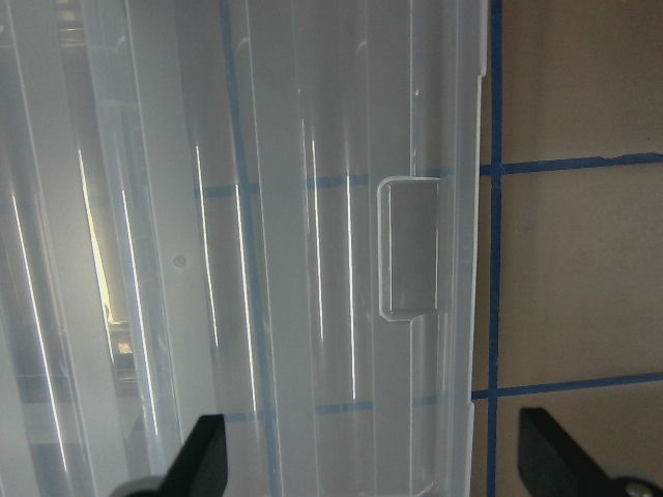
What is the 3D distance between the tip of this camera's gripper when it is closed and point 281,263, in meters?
0.316

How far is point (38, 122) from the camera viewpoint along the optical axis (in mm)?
419

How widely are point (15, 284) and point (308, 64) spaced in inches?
13.35

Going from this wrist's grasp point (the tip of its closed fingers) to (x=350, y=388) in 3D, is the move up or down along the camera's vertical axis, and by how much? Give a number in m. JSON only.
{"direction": "down", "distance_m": 0.089}

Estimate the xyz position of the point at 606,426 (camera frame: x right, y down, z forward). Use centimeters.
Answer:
(30.5, 19.9, 53.7)

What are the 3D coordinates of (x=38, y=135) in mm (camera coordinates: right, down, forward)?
(-259, -100, 421)

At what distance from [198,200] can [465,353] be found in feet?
1.019

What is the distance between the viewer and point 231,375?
49.1 cm

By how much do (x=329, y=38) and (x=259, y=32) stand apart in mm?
61

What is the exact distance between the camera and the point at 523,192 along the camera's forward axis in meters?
0.466

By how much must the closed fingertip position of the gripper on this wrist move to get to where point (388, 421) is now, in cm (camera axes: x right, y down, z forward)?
(4.8, 12.9, 35.7)

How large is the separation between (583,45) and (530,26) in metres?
0.053

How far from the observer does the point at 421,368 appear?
1.655 ft

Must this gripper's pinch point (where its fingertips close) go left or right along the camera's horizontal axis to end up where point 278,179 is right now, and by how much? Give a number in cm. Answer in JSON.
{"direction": "left", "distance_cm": 6.3}

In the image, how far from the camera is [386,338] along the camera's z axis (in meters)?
0.493

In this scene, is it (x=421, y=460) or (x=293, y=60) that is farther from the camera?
(x=421, y=460)

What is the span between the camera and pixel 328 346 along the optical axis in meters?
0.491

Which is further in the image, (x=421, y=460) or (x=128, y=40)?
(x=421, y=460)

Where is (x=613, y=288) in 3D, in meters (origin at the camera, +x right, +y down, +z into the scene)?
(0.289, 0.041, 0.497)

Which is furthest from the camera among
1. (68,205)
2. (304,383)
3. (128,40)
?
(304,383)

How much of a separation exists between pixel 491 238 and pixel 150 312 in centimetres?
34.0

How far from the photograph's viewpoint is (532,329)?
0.502m

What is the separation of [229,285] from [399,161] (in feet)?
0.661

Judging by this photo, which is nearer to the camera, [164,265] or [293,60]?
[293,60]

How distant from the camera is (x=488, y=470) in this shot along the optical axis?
0.541 meters

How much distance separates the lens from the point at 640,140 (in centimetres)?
46.1

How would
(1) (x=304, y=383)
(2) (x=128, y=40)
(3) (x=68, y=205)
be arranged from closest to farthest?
(2) (x=128, y=40) → (3) (x=68, y=205) → (1) (x=304, y=383)
